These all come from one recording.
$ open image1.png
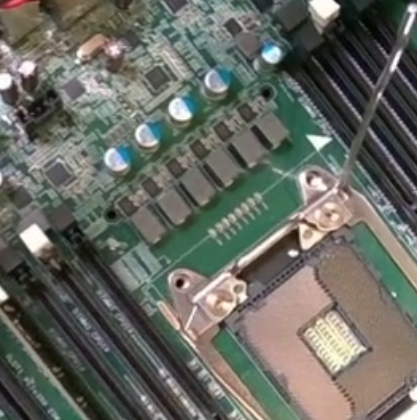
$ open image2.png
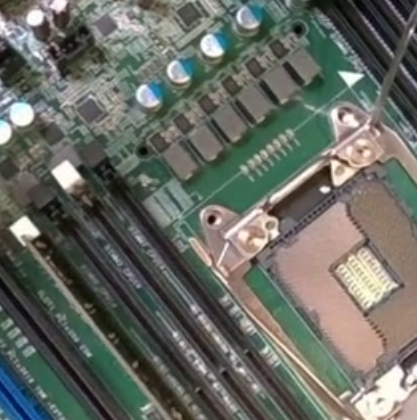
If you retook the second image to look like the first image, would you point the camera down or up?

Up

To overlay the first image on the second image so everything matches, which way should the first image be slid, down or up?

Up

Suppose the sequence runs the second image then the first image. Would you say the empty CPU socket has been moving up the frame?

No

